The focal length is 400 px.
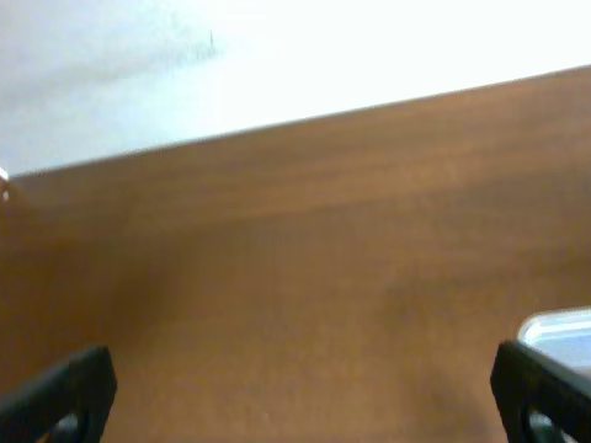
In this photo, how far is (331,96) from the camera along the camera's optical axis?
518 millimetres

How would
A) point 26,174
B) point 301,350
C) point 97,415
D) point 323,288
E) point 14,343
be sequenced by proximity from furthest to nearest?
point 26,174, point 14,343, point 323,288, point 301,350, point 97,415

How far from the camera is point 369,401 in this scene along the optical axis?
1.090 feet

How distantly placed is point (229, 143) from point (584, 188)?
42.2 centimetres

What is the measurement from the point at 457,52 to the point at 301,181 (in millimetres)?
239

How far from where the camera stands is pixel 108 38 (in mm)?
457

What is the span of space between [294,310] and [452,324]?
147 mm

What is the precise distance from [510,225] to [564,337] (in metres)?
0.163

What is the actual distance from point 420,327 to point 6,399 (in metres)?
0.335

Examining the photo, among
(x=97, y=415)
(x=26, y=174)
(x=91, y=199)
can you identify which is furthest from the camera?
(x=26, y=174)

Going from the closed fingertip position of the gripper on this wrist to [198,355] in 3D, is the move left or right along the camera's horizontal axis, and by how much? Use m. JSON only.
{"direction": "left", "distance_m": 0.096}

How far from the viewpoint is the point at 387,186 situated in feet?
1.476

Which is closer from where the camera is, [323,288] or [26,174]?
[323,288]

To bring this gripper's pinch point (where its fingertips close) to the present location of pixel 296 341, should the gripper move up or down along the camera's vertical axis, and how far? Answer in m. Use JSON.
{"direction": "down", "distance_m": 0.079}

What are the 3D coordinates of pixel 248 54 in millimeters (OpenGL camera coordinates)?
(-55, 197, -472)

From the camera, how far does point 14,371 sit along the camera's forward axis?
44.0 cm

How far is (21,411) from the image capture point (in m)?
0.067

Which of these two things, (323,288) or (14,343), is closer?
(323,288)

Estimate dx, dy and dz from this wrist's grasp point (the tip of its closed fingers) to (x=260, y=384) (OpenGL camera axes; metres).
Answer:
(-0.033, -0.115, -0.268)

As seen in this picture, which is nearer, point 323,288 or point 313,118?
point 323,288

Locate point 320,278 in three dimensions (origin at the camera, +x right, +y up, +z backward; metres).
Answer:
(0.026, -0.058, -0.407)

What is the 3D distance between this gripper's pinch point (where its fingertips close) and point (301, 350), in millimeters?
290

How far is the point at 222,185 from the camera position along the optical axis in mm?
517

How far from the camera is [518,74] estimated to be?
0.487 meters

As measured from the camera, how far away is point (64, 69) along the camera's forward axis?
0.489m

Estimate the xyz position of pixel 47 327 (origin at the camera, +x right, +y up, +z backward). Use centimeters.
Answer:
(-28.4, -12.2, -46.1)

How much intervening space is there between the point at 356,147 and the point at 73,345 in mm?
395
